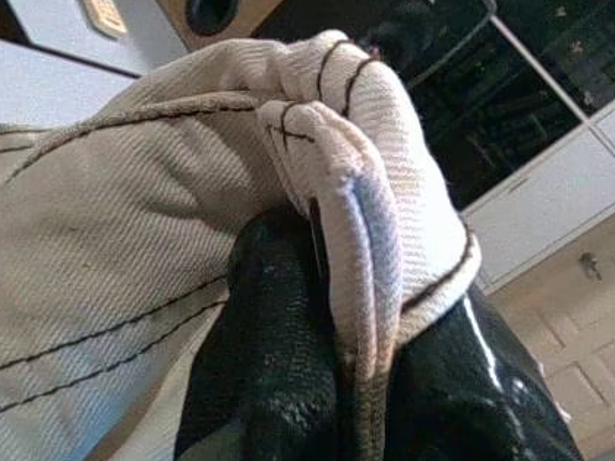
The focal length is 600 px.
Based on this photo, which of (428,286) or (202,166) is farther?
(202,166)

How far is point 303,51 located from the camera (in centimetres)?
8.5

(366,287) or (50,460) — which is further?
(50,460)

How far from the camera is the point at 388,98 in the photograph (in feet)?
0.245

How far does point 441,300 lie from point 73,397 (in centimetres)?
6.1

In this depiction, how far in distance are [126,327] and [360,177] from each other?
0.170 feet

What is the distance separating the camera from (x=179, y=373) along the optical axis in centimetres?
9.9

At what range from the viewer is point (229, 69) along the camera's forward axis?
0.097 m

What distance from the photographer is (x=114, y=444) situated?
0.097 m

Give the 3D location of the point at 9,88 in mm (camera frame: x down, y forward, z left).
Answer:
(-135, 547, 284)

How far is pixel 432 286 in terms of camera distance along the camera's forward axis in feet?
0.210

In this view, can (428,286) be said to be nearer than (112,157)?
Yes

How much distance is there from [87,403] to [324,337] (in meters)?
0.050

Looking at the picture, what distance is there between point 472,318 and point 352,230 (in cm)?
1.5

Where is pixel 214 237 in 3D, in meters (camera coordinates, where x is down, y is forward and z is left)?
(0.001, 0.097, 0.015)

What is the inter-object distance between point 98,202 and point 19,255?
0.016 m

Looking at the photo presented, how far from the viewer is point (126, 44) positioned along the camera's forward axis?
0.779m

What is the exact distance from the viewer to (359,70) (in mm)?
78

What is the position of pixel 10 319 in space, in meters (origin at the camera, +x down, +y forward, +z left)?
(0.014, 0.094, 0.047)

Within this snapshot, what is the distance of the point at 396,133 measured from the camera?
2.80 inches

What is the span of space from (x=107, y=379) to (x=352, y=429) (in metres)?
0.047
